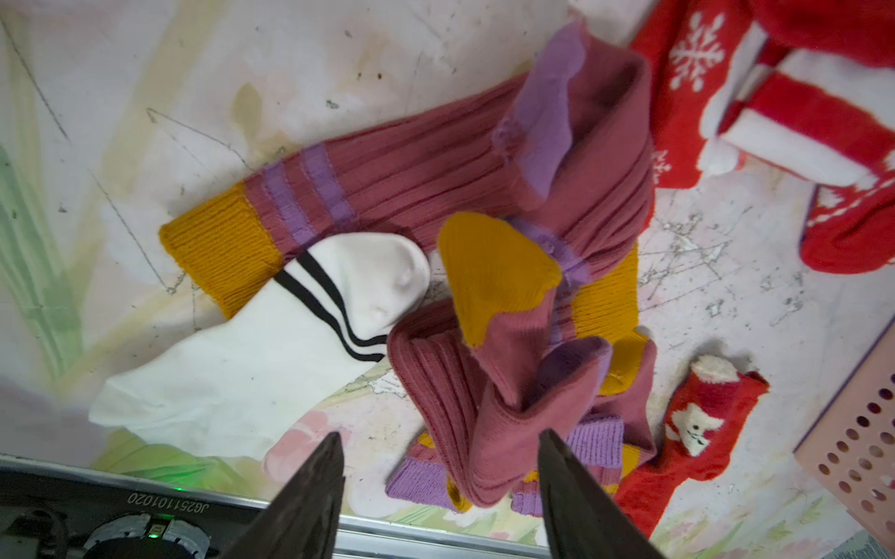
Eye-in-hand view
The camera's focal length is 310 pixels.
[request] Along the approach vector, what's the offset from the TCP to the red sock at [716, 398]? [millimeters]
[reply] About 99mm along the axis.
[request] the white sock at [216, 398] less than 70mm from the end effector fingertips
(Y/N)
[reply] N
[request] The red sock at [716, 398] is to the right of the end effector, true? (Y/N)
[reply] Y
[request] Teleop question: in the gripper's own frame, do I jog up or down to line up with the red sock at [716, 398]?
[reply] It's down.
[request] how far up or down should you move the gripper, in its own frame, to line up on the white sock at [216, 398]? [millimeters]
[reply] Shift 51mm down.
